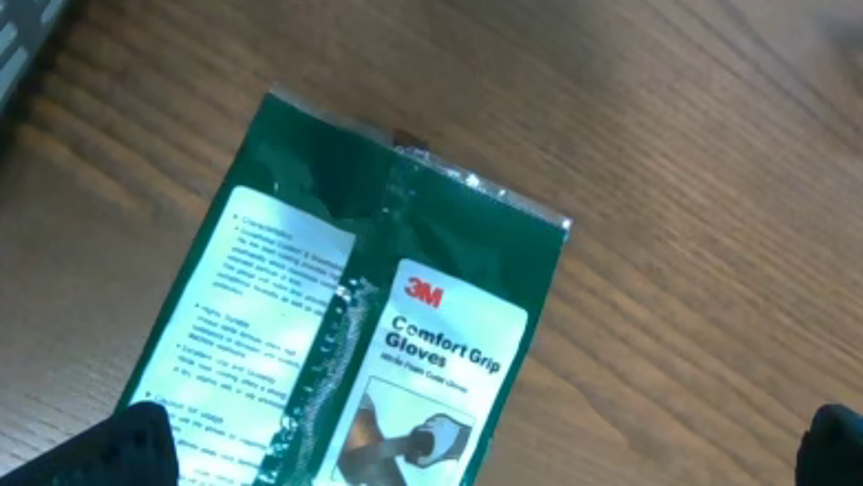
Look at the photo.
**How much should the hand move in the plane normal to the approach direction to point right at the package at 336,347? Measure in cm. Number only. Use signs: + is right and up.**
[-5.3, -9.7]

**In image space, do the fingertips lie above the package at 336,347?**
no

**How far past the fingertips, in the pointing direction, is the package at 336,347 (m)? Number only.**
0.143

